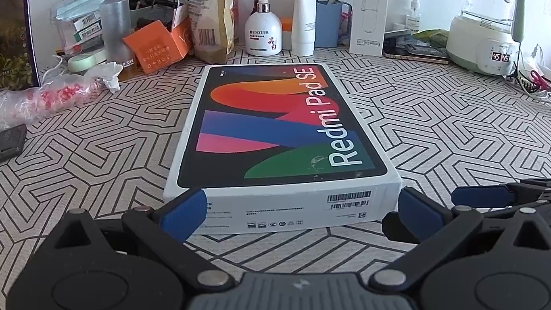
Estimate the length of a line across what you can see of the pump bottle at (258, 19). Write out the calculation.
Actual size ≈ 6.4 cm
Endpoints: (247, 19), (279, 19)
Size in pixels = 279 - 247 = 32 px
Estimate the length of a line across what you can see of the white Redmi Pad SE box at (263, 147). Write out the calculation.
Actual size ≈ 17.4 cm
Endpoints: (176, 151), (378, 144)
Size in pixels = √((378 - 176)² + (151 - 144)²) = 202 px
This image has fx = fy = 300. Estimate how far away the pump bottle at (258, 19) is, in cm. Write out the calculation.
Depth = focal length · actual size / size in pixels = 300 · 6.4 / 32 = 60.0 cm
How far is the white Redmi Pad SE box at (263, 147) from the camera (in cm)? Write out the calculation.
Depth = focal length · actual size / size in pixels = 300 · 17.4 / 202 = 25.8 cm
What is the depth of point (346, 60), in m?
0.589
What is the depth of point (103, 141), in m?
0.308
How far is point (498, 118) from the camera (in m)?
0.404
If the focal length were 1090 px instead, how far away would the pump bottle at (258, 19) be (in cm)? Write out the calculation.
Depth = focal length · actual size / size in pixels = 1090 · 6.4 / 32 = 218.0 cm
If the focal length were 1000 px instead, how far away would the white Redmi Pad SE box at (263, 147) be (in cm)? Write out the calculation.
Depth = focal length · actual size / size in pixels = 1000 · 17.4 / 202 = 86.1 cm
